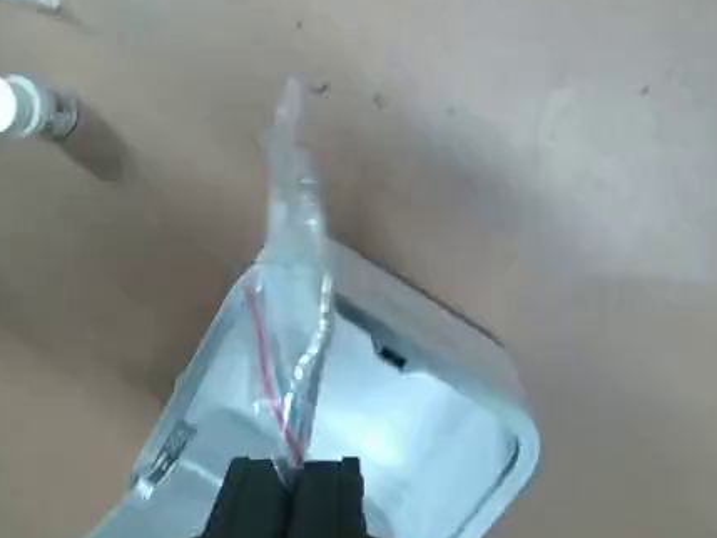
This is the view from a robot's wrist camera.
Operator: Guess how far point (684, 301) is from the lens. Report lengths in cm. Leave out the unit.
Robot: 35.8
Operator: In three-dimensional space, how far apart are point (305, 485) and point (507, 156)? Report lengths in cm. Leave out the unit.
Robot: 27.1
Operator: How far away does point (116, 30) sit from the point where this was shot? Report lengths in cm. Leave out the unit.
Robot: 38.3
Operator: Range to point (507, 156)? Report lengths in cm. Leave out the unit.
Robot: 36.0
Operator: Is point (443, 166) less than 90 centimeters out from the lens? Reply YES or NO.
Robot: YES
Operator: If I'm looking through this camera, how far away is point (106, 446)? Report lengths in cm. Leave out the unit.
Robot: 43.2
